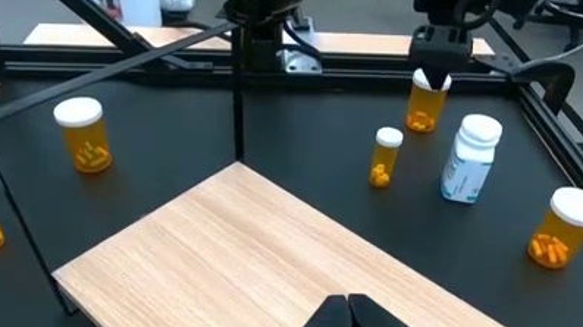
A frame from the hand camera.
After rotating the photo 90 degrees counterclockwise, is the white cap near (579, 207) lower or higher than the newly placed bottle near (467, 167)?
Higher.
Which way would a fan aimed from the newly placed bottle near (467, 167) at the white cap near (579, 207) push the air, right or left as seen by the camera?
Right.
